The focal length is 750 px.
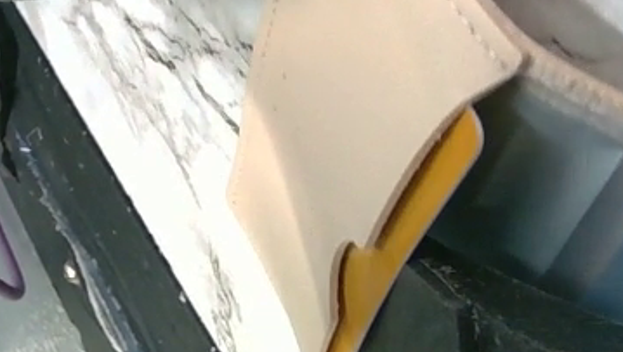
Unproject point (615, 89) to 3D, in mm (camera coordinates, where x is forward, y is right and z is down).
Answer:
(107, 39, -12)

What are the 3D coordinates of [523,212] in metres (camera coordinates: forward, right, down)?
(0.124, 0.031, 0.005)

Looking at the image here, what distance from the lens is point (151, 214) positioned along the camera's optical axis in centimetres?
24.6

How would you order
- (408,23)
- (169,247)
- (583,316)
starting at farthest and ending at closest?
(169,247) > (408,23) > (583,316)

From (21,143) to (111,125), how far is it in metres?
0.115

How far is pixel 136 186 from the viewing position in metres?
0.251

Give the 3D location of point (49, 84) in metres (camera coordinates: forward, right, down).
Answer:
(0.300, -0.109, -0.038)

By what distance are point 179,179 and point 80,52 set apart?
71 mm

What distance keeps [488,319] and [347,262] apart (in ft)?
0.158

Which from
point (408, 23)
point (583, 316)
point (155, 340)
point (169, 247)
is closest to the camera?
point (583, 316)

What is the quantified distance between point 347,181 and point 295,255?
1.07 inches

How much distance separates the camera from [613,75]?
10.6 centimetres

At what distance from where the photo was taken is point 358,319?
0.133 metres

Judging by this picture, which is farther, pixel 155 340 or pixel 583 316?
pixel 155 340

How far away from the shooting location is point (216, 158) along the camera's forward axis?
200 mm

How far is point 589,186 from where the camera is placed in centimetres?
11.4

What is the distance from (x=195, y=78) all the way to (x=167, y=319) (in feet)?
0.347

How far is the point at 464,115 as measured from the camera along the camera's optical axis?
110mm

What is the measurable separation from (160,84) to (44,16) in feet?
0.309

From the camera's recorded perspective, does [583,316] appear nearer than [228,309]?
Yes

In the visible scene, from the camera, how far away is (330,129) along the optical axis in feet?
0.438

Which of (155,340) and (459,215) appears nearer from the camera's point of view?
(459,215)

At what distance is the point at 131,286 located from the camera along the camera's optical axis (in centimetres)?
28.9
